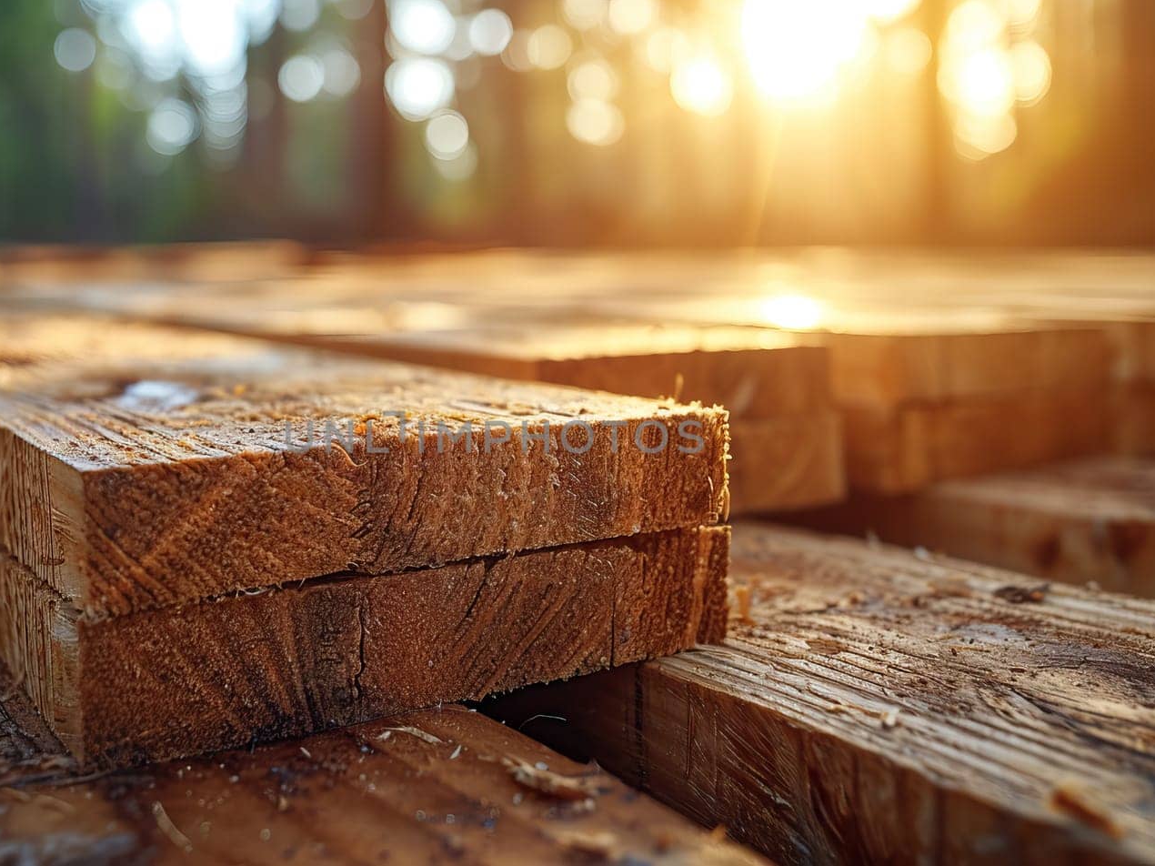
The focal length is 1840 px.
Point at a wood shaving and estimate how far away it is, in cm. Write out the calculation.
Location: (557, 780)
Opposite edges: (502, 761), (607, 790)
Size in the image = √((607 - 502)² + (790 - 761)²) = 109 px
True size ≈ 2.2 cm
Distance = focal length × true size / size in the image = 1840 × 2.2 / 109 = 37.1 cm
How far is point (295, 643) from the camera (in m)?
0.38
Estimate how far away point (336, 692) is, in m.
0.39
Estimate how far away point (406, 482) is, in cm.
37.9
